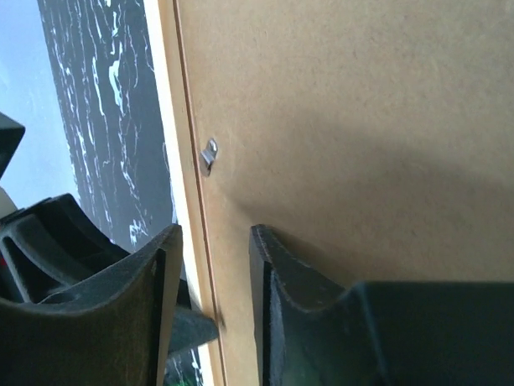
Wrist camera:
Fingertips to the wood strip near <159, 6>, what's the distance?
Measured at the fingertips, my distance to the wood strip near <159, 6> is 98 millimetres.
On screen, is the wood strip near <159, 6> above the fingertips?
Yes.
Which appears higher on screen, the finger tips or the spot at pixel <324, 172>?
The spot at pixel <324, 172> is higher in the image.
